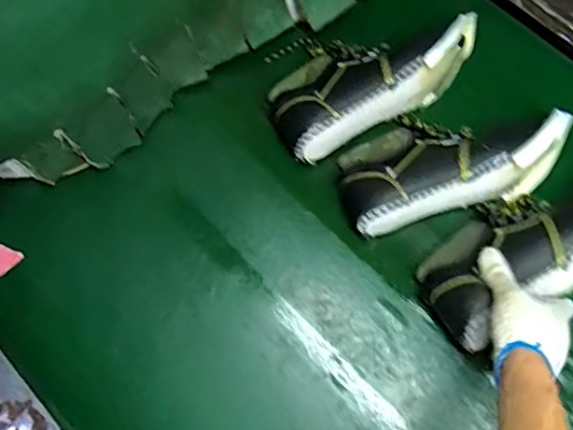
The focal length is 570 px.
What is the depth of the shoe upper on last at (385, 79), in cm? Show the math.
Opposite edges: (273, 129), (477, 25)
Actual size: about 30.0 cm
Size in pixels = sqrt((477 - 273)^2 + (129 - 25)^2) = 229 px
Depth = focal length * actual size / size in pixels = 570 * 30.0 / 229 = 74.7 cm
